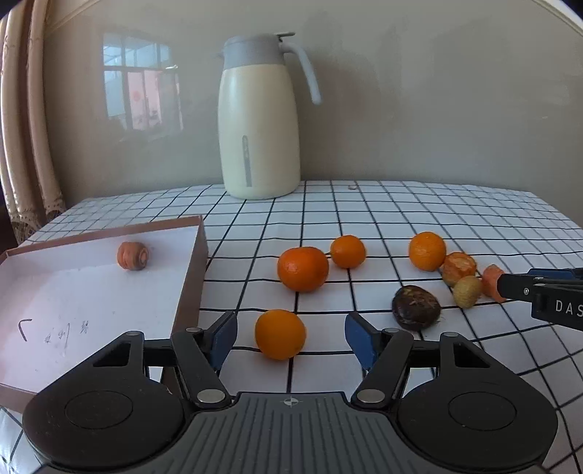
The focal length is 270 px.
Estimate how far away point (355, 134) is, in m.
0.482
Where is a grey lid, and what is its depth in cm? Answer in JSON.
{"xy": [253, 52], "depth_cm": 32.4}
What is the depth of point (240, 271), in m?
0.265
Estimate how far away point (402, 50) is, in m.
0.385
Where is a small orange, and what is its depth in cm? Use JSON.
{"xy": [280, 334], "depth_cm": 16.3}
